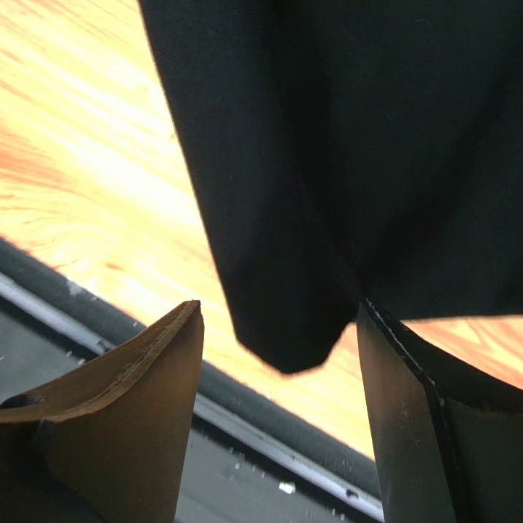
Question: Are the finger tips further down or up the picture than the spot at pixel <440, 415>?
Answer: Up.

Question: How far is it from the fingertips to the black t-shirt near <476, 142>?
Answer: 0.079 m.

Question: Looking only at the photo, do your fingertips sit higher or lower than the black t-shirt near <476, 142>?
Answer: Lower.

